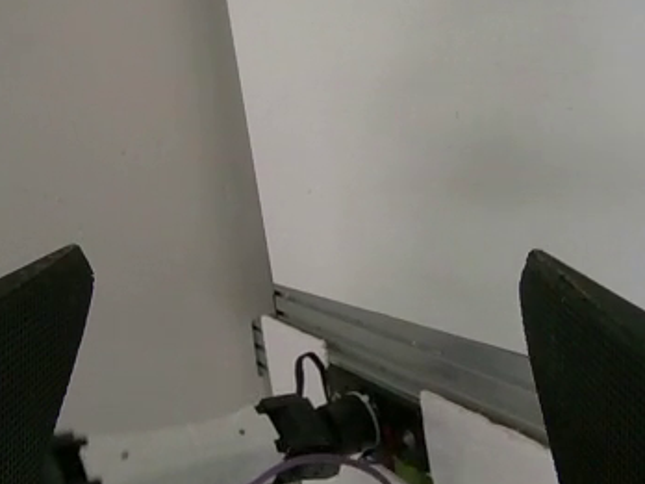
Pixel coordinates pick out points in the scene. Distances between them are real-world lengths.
Please compute the straight-line distance between pixel x=178, y=145 and pixel x=173, y=408. No need to be exact. Spell it out. Thirty-eight centimetres
How much distance separates the camera from pixel x=32, y=154? No need to be exact. Spell it out. Ninety-four centimetres
What is the depth value of pixel x=251, y=483? No need to be exact. Spell it out. Seventy-three centimetres
